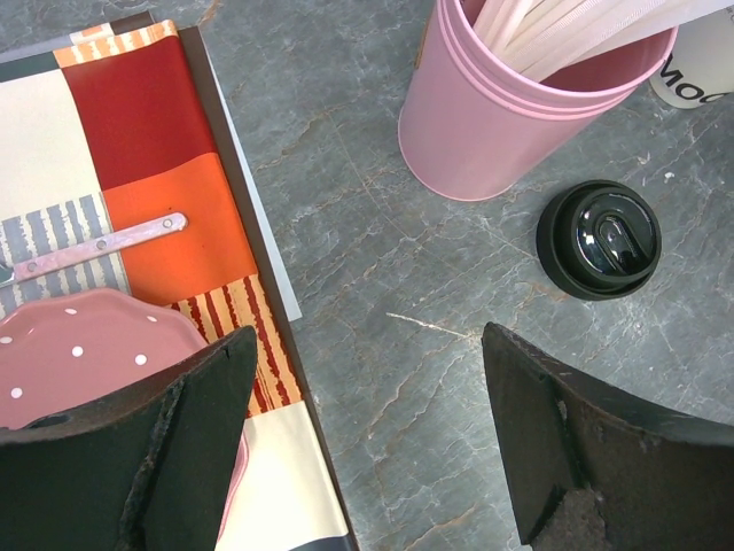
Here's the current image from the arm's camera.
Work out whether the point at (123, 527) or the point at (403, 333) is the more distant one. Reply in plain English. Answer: The point at (403, 333) is the more distant one.
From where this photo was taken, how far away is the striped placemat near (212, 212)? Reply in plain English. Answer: Estimated at 316 mm.
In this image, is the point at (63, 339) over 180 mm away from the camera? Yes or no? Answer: Yes
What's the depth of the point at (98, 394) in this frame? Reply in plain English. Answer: It's roughly 293 mm from the lens.
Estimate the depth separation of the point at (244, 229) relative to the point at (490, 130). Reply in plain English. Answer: Close to 92 mm.
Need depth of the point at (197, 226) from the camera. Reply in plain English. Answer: Around 316 mm.
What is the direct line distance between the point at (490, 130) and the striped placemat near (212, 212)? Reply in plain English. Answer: I'd say 195 mm.
